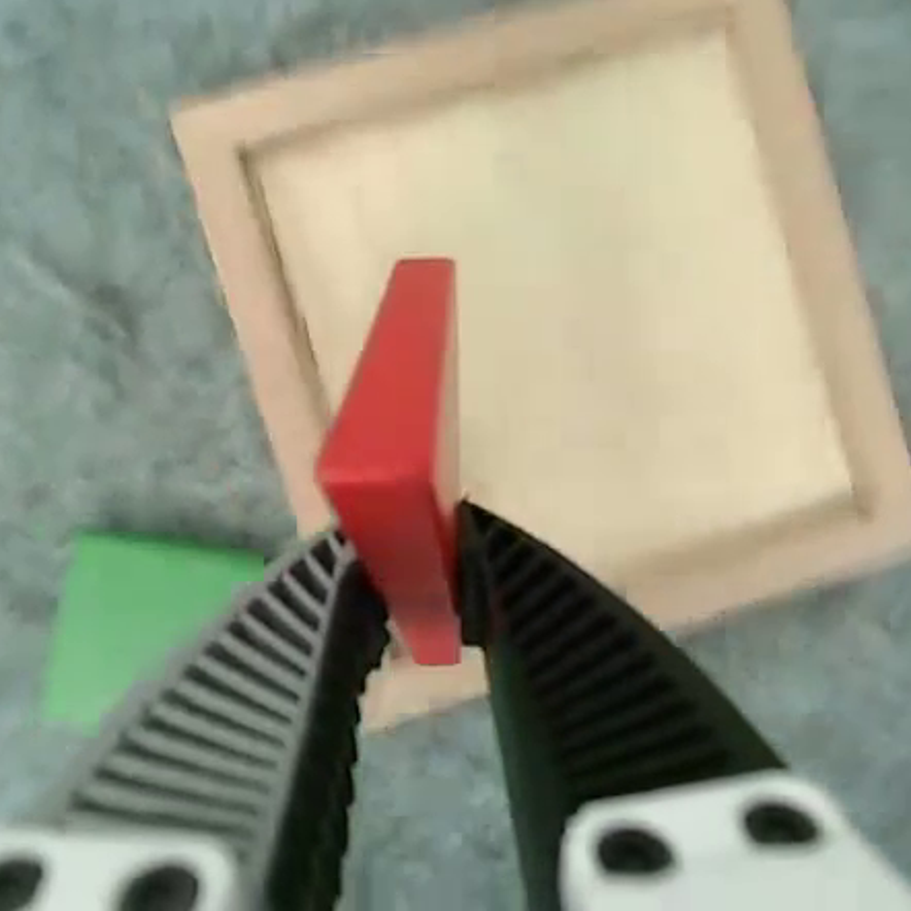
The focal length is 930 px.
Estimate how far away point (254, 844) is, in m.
0.076
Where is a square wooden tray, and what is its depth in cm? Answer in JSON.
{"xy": [815, 363], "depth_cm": 16.9}
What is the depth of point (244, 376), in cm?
17.2
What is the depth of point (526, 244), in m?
0.169
